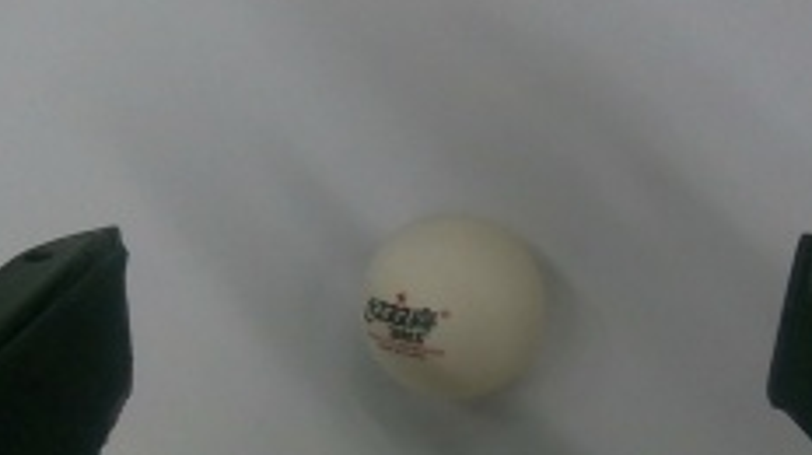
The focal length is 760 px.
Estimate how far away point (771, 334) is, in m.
0.19
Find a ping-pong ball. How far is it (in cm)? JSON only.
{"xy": [453, 281], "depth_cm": 15.0}
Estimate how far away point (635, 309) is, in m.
0.19
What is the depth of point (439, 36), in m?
0.21
